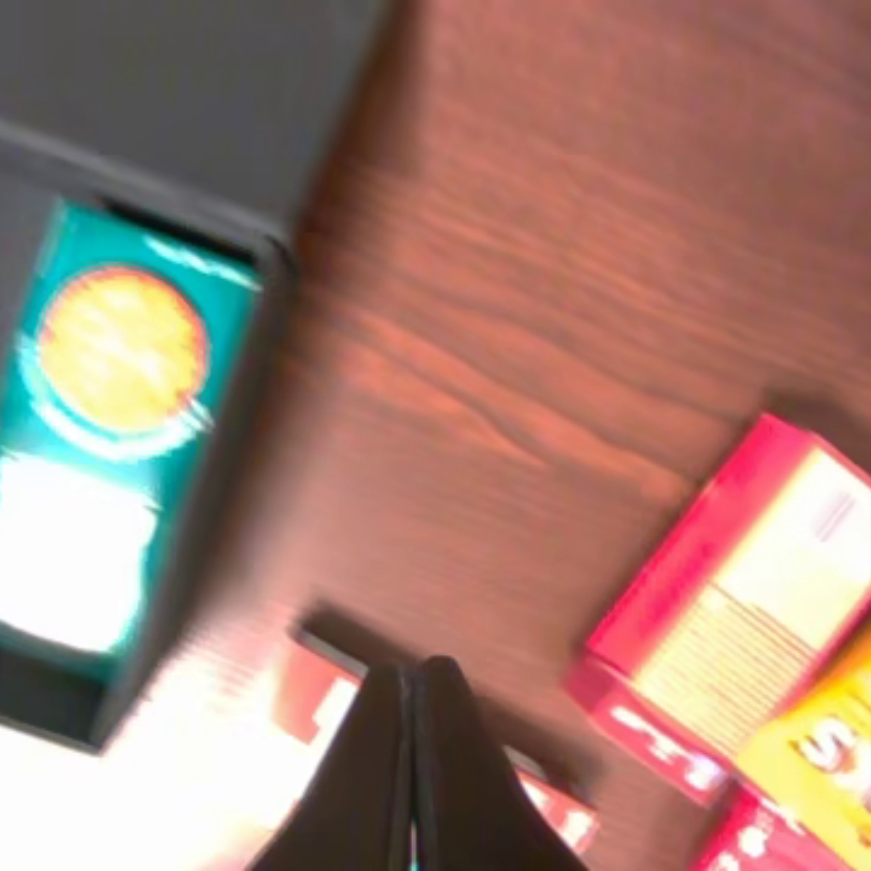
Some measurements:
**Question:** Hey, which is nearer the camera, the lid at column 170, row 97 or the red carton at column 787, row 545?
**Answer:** The lid

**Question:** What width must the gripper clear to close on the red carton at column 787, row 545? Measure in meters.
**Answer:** 0.074 m

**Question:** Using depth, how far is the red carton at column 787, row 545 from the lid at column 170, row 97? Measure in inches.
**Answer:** 10.6 in

